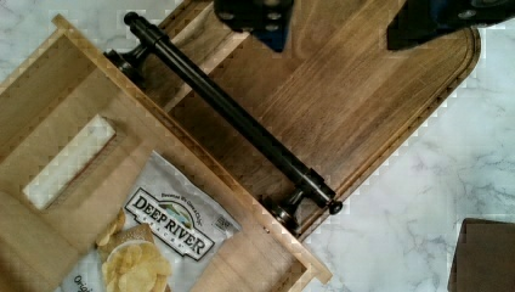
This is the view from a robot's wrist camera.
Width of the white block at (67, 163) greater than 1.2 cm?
Yes
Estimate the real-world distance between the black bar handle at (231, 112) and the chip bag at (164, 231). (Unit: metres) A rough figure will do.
About 0.14 m
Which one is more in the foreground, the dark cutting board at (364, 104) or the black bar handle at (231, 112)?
The black bar handle
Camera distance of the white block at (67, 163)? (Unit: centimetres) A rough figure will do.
About 40 cm
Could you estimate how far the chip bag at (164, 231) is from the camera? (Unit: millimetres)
About 390 mm
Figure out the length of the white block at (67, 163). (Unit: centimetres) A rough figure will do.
About 11 cm
